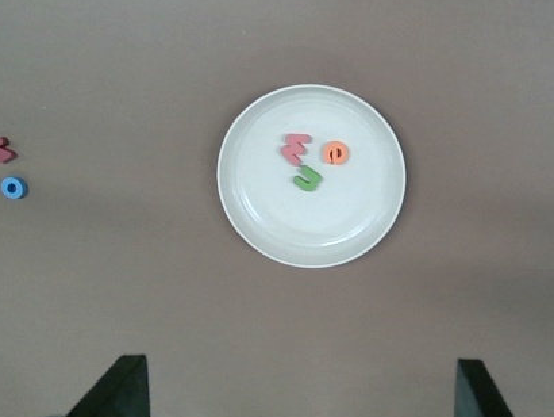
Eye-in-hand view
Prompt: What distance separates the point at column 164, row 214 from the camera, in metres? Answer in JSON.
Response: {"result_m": 0.619}

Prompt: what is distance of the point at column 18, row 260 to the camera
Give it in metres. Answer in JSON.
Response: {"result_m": 0.668}

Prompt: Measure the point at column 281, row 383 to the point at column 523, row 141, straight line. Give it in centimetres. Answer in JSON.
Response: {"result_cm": 40.4}

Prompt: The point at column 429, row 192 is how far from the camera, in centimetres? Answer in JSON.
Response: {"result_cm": 55.9}

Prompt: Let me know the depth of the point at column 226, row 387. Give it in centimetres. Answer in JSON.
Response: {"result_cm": 67.3}

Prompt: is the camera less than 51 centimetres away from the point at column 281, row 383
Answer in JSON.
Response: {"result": false}

